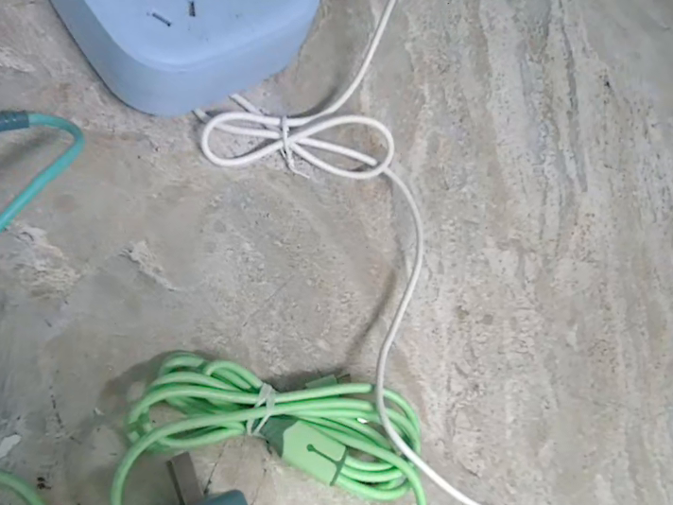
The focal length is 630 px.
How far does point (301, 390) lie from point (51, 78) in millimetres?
151

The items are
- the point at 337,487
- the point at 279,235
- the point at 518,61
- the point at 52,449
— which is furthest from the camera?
the point at 518,61

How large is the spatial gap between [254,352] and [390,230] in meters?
0.08

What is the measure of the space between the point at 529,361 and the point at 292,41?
0.17 meters

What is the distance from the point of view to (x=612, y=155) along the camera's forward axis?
360 millimetres

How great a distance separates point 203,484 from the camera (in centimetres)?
21.6

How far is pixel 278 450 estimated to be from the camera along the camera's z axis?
21.6cm

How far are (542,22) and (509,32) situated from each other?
2.6cm

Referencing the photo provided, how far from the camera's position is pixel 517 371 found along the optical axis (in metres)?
0.29

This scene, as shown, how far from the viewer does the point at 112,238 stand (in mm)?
236

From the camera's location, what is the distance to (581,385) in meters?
0.30

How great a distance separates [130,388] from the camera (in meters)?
0.22

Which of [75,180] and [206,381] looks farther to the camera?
[75,180]

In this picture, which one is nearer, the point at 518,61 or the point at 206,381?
the point at 206,381

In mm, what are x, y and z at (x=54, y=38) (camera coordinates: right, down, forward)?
(-115, -80, 258)

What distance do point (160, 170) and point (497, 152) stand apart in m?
0.17

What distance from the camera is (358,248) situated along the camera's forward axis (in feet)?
0.91

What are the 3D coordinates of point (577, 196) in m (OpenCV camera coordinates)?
(0.118, -0.024, 0.339)

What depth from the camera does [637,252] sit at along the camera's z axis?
0.34 meters

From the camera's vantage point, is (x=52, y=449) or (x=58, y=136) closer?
(x=52, y=449)

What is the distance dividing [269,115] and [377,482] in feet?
0.49

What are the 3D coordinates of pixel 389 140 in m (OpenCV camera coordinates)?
(0.022, -0.046, 0.303)

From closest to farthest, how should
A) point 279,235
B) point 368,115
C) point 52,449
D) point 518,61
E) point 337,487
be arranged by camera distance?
point 52,449 < point 337,487 < point 279,235 < point 368,115 < point 518,61
